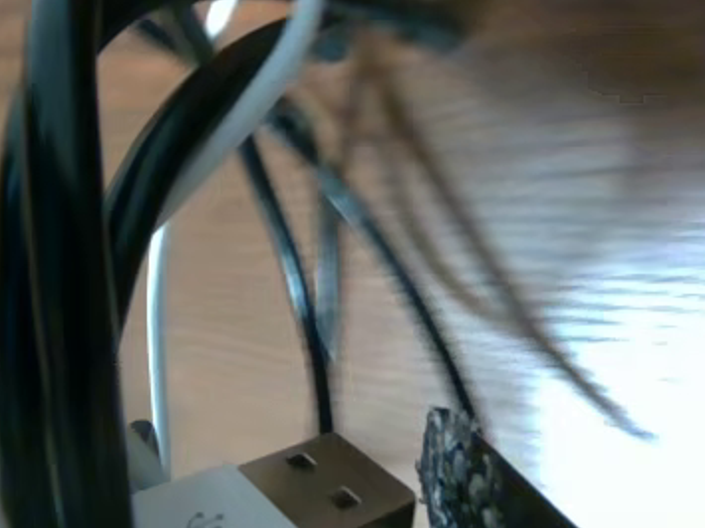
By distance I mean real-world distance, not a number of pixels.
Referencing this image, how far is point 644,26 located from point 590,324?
0.06 metres

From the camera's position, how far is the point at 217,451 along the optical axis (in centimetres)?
23.5

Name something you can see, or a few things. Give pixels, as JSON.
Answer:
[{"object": "cables", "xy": [48, 251]}]

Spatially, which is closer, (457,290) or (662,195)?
(662,195)

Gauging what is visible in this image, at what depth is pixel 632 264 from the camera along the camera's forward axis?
0.13 metres

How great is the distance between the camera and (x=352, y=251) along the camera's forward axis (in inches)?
6.53

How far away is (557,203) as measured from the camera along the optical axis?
133 millimetres

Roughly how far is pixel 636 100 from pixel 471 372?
72 millimetres

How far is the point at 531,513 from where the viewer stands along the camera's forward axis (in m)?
0.07

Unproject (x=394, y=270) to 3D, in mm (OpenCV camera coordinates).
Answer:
(10, 2, 161)

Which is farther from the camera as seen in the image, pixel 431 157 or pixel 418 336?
pixel 418 336

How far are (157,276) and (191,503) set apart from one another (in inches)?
5.24

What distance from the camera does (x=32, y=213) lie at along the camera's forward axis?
0.07 m

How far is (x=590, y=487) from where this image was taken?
0.504 ft

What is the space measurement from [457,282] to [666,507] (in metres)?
0.06

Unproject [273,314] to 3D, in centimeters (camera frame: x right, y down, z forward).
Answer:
(-2.4, 1.5, 19.2)

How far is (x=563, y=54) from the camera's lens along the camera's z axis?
122 millimetres

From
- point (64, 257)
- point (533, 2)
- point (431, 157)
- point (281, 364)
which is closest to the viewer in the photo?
point (64, 257)
